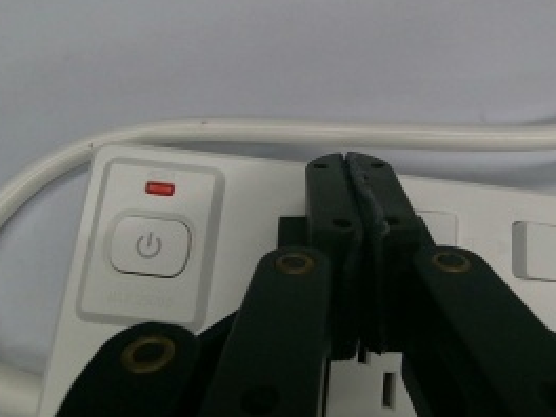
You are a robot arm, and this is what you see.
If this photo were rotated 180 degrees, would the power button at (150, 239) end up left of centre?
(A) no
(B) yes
A

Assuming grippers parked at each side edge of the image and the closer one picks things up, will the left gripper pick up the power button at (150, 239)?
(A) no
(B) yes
B

